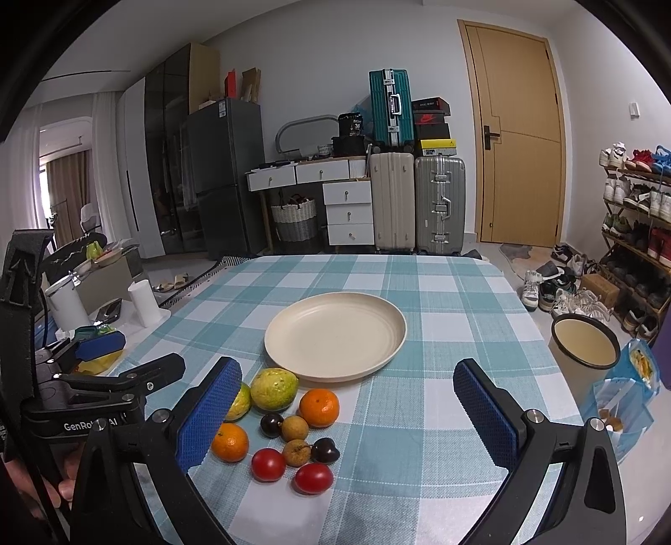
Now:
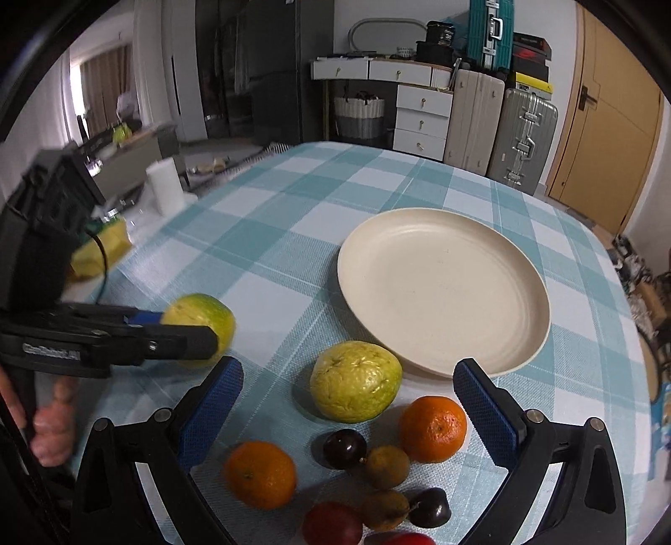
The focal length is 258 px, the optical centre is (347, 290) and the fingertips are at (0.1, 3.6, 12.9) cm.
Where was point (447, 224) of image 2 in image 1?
[339, 300]
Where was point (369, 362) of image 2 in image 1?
[274, 373]
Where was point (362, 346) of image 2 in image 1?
[272, 368]
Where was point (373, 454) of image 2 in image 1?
[285, 421]
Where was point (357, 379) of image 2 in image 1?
[269, 380]
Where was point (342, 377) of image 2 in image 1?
[262, 381]
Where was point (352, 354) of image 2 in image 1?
[267, 371]
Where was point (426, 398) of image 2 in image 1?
[311, 390]
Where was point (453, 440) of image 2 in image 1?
[331, 409]
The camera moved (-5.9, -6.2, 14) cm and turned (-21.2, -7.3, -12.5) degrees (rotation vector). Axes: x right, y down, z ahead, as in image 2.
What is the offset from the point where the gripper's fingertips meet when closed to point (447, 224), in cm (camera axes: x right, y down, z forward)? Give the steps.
In image 1: (339, 300)
Lens distortion: too large to triangulate
Depth by eye ≈ 26.3 cm
Right of the camera ≈ 11.0 cm
Down from the camera ≈ -7.3 cm
Offset = (right, down, depth) − fingertips = (11.0, -7.3, 26.3) − (0.1, 3.6, 12.9) = (10.9, -10.9, 13.4) cm
Between the fingers? no
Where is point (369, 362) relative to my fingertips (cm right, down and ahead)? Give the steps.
In image 1: (274, 373)
Lens distortion: small
With the camera's turn undone = (274, 373) rotated by (21.2, 7.3, 12.5) degrees = (306, 262)
Shift in y = 262 − 362 = -100 px
Pixels from centre = 262 − 290 = -28 px
Depth = (focal length × move down − pixels from centre × move ahead) ÷ shift = (258 × (-6.2) − (-28) × 14) ÷ (-100) = (-1599.6 − (-392)) ÷ (-100) = -1207.6 ÷ (-100) = 12.1 cm
Right of the camera = (x − centre x) × depth ÷ focal length = (369 − 347) × 12.1 ÷ 258 = 1.0 cm
Down from the camera = (y − centre y) × depth ÷ focal length = (362 − 290) × 12.1 ÷ 258 = 3.4 cm
Offset = (right, down, depth) − fingertips = (1.0, 3.4, 12.1) − (0.1, 3.6, 12.9) = (0.9, -0.2, -0.8) cm
Between the fingers? yes
